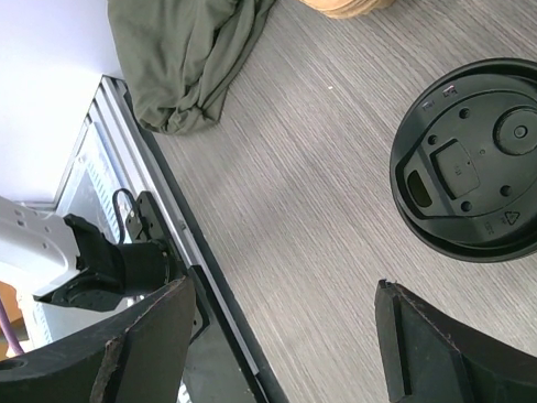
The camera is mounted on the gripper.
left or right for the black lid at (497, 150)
right
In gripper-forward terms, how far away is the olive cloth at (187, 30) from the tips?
375 millimetres from the fingertips.
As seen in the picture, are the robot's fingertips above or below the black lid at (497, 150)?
The robot's fingertips appear below the black lid at (497, 150) in the picture.
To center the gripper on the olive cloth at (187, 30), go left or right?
Looks like left.
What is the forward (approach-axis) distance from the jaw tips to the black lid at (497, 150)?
57 millimetres along the approach axis.
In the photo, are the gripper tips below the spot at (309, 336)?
No.
